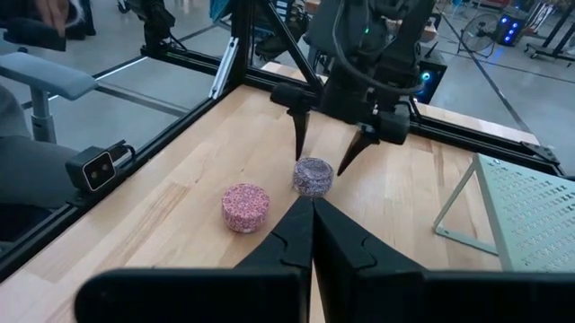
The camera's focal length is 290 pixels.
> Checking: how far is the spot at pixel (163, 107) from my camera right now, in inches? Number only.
79.6
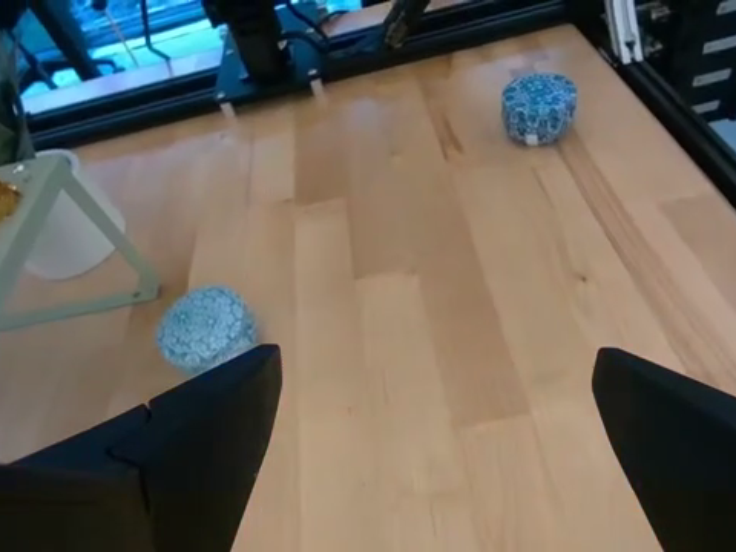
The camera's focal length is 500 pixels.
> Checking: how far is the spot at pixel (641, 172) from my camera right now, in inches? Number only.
15.3
